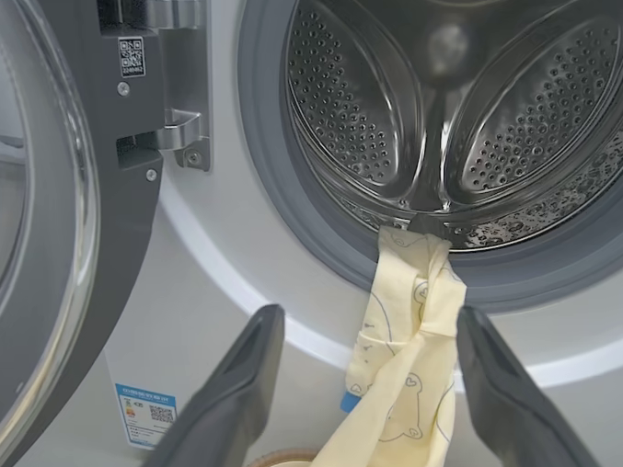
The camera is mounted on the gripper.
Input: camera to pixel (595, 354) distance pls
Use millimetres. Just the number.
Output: 356
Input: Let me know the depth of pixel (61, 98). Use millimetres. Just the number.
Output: 194
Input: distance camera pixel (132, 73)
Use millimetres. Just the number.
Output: 264
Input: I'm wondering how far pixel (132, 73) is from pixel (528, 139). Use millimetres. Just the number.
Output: 510
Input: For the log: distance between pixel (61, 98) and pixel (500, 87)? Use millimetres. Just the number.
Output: 521
